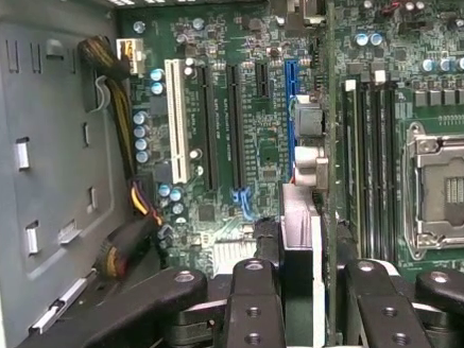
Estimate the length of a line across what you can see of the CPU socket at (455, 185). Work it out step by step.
Actual size ≈ 8.3 cm
Edge pixels: (454, 135), (457, 247)
Size in pixels = sqrt((457 - 454)^2 + (247 - 135)^2) = 112 px
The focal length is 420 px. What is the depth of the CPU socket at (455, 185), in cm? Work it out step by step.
Depth = focal length * actual size / size in pixels = 420 * 8.3 / 112 = 31.1 cm
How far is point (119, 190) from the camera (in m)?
0.284
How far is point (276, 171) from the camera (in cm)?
30.1
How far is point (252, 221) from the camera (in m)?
0.302
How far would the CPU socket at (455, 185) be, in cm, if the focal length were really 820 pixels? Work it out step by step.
Depth = focal length * actual size / size in pixels = 820 * 8.3 / 112 = 60.8 cm
